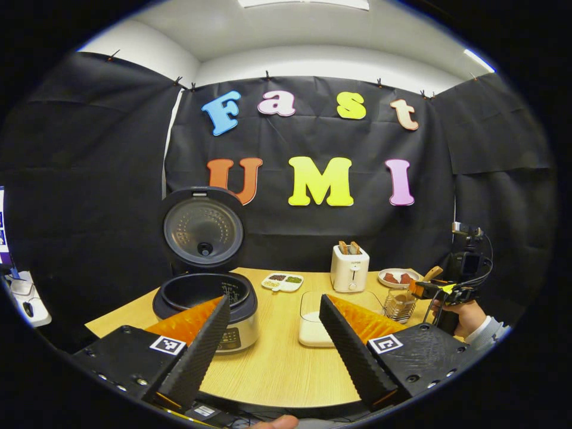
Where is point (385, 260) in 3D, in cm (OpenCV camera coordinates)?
(52.8, 27.6, 88.6)

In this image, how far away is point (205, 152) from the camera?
3.192ft

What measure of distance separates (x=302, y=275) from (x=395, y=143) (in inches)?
37.11

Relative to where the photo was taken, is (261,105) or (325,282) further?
(261,105)

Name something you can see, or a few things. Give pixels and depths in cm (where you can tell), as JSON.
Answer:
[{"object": "rice container", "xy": [317, 322]}, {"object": "rice cooker", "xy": [240, 324], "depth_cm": 27.5}]

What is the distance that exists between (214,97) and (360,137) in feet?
3.104

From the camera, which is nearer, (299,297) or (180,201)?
(180,201)

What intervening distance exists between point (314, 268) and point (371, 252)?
0.318m

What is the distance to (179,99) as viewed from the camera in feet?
3.083

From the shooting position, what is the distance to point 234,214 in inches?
16.69

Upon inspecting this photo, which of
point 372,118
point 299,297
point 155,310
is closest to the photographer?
point 155,310

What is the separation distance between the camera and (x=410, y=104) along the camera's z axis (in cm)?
83.9

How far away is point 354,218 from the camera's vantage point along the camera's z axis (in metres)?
0.931

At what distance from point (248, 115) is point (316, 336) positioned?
3.855 ft

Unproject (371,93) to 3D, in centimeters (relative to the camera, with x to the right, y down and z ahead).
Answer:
(54.6, -86.6, 87.3)

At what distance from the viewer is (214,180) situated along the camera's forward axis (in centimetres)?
97.4

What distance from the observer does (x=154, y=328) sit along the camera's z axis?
72 millimetres

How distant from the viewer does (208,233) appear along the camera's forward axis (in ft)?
1.448
